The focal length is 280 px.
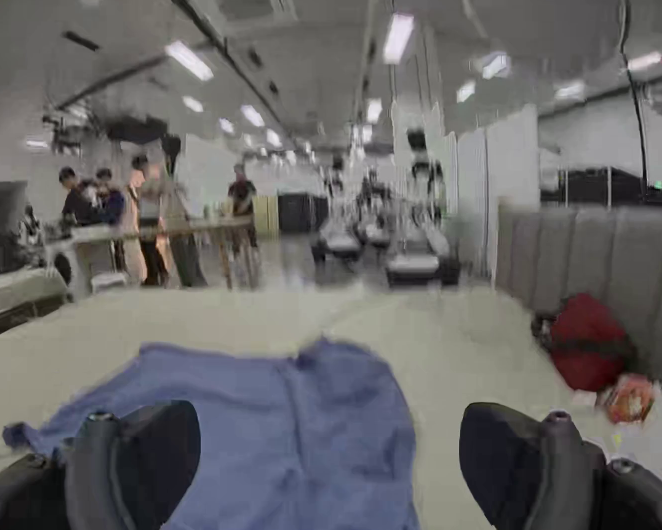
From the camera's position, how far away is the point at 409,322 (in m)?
0.817

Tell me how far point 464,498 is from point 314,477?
19.3 centimetres

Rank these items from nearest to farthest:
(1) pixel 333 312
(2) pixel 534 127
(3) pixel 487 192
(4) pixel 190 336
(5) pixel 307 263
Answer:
(4) pixel 190 336, (1) pixel 333 312, (2) pixel 534 127, (3) pixel 487 192, (5) pixel 307 263

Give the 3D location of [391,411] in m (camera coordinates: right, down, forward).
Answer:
(0.100, 0.238, 0.415)

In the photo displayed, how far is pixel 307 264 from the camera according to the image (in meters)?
4.346

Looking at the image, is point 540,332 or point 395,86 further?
point 395,86

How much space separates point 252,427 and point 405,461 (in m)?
0.243

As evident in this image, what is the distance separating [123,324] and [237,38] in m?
7.098

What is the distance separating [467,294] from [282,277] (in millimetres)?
2832

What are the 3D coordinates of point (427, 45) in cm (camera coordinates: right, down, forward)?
(215.5, -497.6, 494.5)

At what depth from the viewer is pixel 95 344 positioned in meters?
0.659

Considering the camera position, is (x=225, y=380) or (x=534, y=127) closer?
(x=225, y=380)

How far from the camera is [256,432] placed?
1.261 ft

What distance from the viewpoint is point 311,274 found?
3.646 metres

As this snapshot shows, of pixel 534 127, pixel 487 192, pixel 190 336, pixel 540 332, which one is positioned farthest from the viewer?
pixel 487 192

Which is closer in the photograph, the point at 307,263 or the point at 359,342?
the point at 359,342

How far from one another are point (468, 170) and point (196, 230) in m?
3.413

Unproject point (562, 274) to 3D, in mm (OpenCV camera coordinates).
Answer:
(653, 20, 627)

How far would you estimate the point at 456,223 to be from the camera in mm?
4057

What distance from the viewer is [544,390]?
0.415 metres

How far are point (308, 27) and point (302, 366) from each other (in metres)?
7.079

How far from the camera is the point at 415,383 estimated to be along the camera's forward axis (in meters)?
0.511

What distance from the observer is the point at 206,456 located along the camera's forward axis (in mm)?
325
